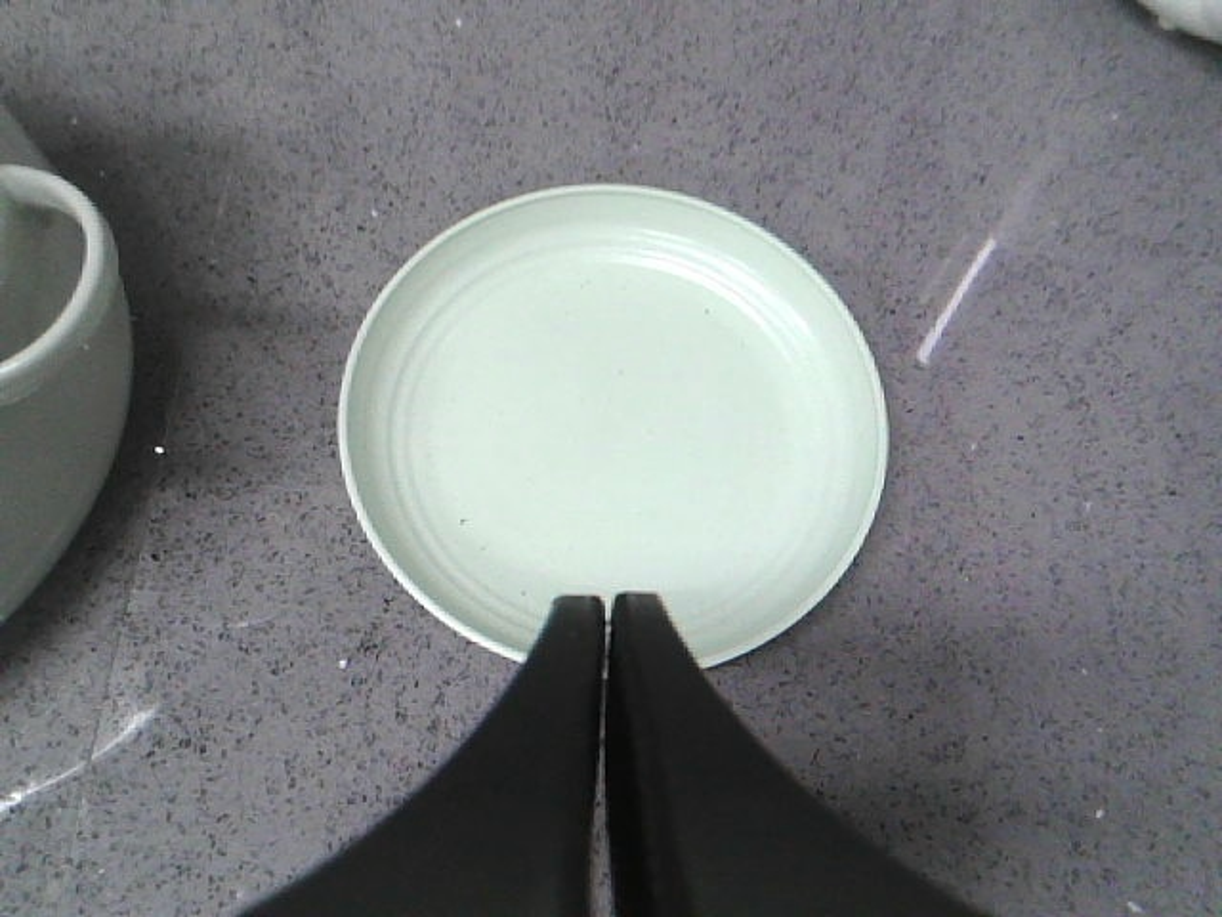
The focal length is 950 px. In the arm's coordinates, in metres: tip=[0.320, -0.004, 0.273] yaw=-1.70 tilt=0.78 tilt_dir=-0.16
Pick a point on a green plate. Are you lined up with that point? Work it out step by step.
Green plate: at (608, 392)
Going straight down, the gripper lands at: (575, 777)
Gap right in the picture: about 0.008 m
Gap up in the picture: about 0.139 m
Picture right, in the arm's axes = (cos(yaw), sin(yaw)) = (cos(-1.70), sin(-1.70)) = (-0.129, -0.992)
Picture up, in the arm's axes = (-sin(yaw), cos(yaw)) = (0.992, -0.129)
Move = gap right * picture right + gap up * picture up = 0.008 * (-0.129, -0.992) + 0.139 * (0.992, -0.129) = (0.137, -0.026) m
Target = tip + move = (0.320, -0.004) + (0.137, -0.026) = (0.457, -0.030) m
Length of the move = sqrt(0.137^2 + (-0.026)^2) = 0.139 m
Lined up (within 0.02 m)? 0.139 >= 0.02, so no
